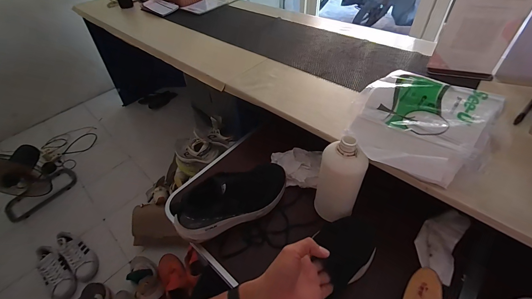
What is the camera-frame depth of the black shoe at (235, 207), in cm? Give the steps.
Edge pixels: (173, 223), (286, 174)
Physical size parallel to the image plane ≈ 27.7 cm
Apparent size = √((286 − 173)² + (223 − 174)²) = 123 px
Focal length ≈ 260 px
Distance from the camera = focal length × physical size ÷ apparent size = 260 × 27.7 ÷ 123 = 58.6 cm
